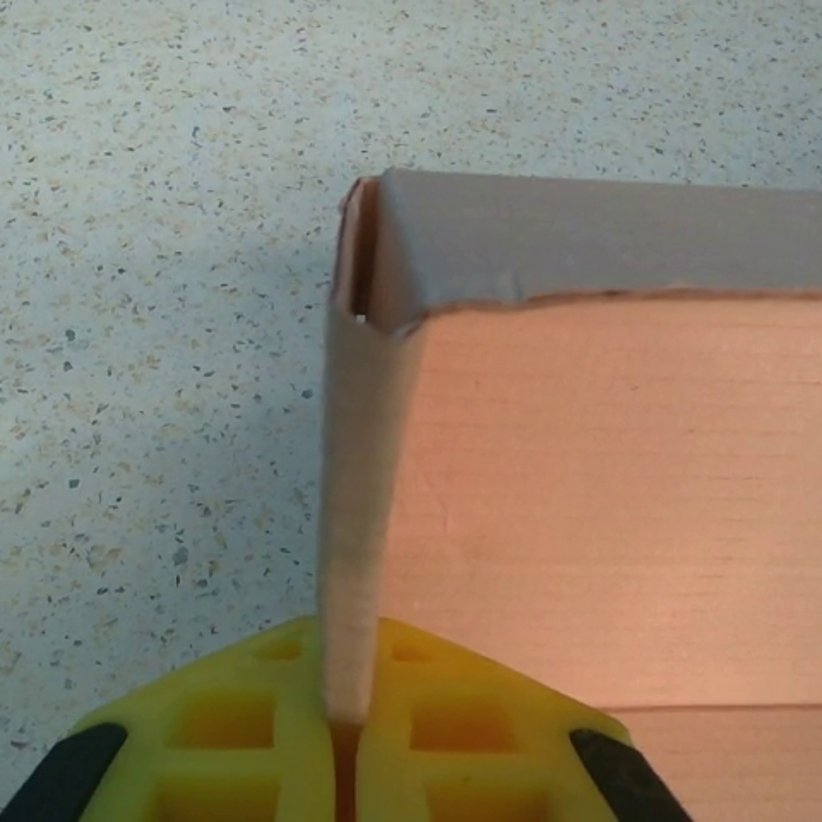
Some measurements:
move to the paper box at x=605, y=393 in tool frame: right: 0.036 m, up: 0.033 m, forward: 0.016 m
